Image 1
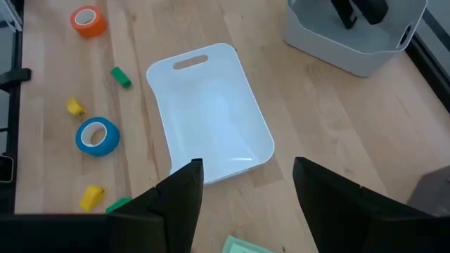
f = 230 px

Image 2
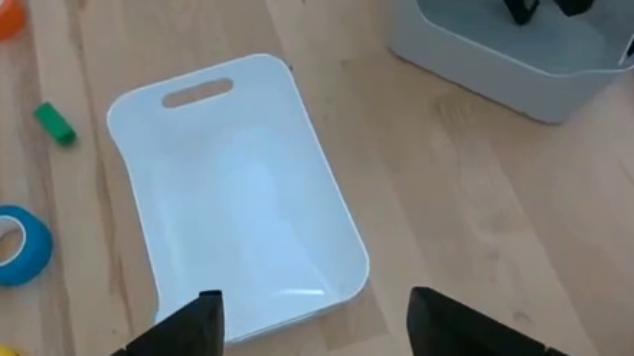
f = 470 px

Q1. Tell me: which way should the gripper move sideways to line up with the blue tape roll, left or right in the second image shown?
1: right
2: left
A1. 2: left

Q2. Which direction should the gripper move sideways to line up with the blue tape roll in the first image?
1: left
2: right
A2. 1: left

